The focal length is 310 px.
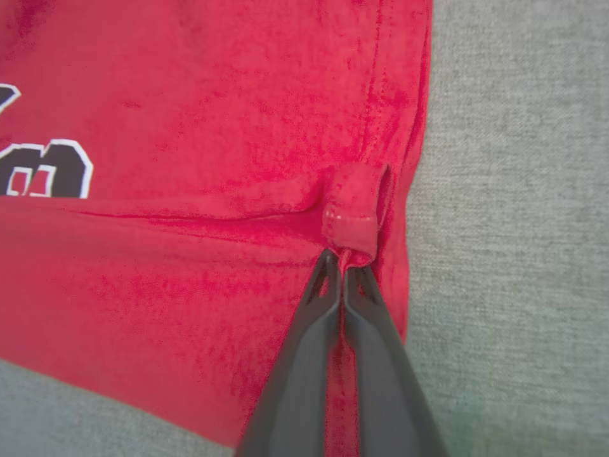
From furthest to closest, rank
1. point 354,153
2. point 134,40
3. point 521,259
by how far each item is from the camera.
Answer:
point 134,40
point 354,153
point 521,259

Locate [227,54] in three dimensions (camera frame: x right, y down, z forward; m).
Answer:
(-0.033, -0.074, 0.135)

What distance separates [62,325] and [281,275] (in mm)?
109

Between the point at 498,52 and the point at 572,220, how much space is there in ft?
0.20

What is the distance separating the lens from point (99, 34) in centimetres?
16.8

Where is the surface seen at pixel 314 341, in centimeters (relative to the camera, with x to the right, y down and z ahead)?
(0.2, 2.5, 6.9)

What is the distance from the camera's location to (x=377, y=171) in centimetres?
9.1

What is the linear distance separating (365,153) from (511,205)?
0.05 meters

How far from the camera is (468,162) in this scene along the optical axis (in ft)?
0.32

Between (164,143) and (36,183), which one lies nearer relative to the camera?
(164,143)

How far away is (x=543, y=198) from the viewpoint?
0.293 ft

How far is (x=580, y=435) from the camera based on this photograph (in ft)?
0.26

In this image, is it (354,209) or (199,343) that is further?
(199,343)

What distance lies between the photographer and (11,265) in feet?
0.52

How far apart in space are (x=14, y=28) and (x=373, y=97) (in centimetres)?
22.4

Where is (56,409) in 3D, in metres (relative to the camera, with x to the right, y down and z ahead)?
(-0.115, 0.084, 0.148)

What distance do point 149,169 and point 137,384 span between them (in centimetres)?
8.9

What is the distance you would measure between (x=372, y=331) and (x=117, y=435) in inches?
5.16

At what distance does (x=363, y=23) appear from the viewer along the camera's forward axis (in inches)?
4.63

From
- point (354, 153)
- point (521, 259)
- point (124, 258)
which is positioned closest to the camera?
point (521, 259)

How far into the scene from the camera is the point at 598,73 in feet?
0.29

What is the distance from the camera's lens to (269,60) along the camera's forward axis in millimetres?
128
